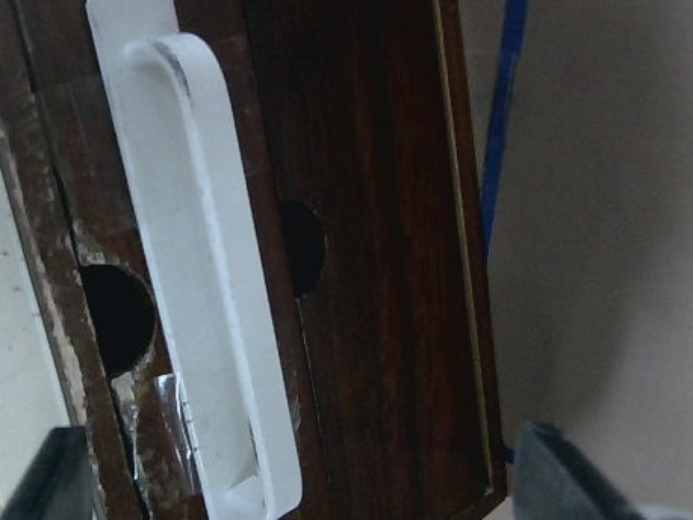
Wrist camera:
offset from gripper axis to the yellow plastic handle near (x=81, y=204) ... Yellow plastic handle not visible.
